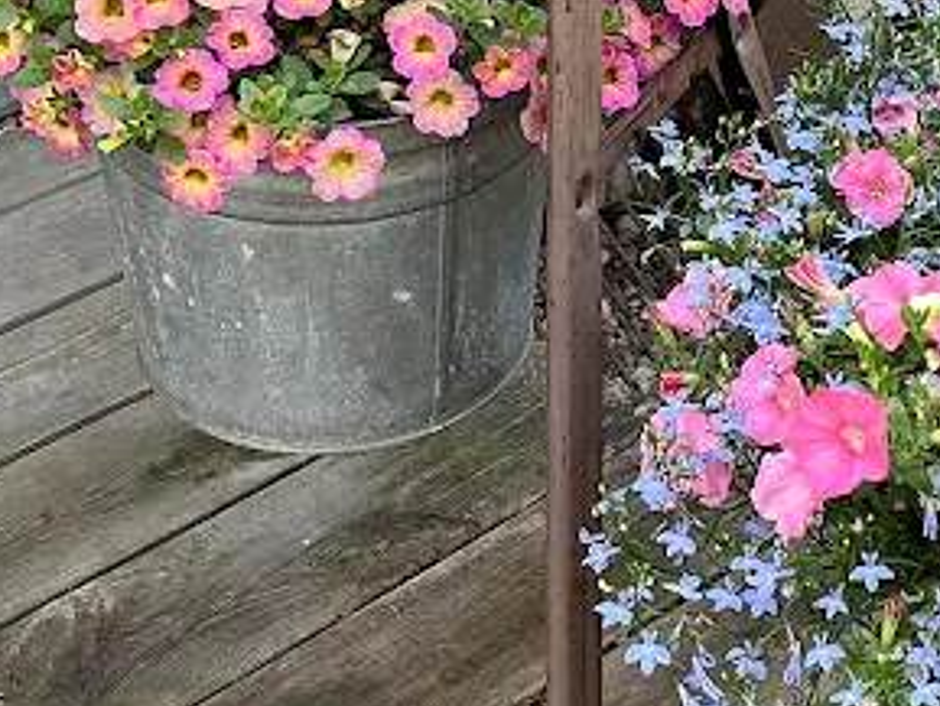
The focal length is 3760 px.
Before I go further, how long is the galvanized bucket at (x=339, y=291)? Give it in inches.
10.3in
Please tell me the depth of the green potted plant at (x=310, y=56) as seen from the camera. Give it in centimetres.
232.9cm
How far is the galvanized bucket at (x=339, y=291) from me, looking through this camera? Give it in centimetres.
239.7cm
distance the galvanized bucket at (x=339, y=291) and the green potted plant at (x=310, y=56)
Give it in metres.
0.166m
